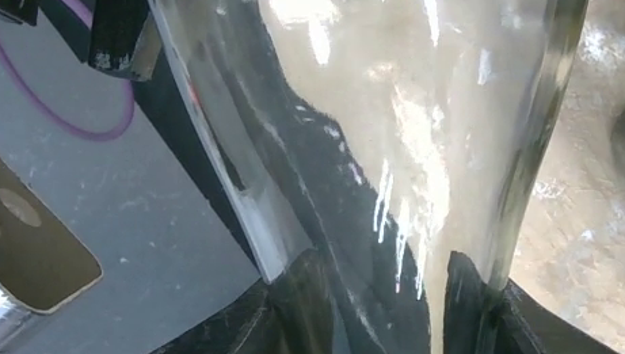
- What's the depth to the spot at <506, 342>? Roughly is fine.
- 9 centimeters
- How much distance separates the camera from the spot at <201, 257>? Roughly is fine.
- 50 centimeters
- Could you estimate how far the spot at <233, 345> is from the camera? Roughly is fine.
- 9 centimeters
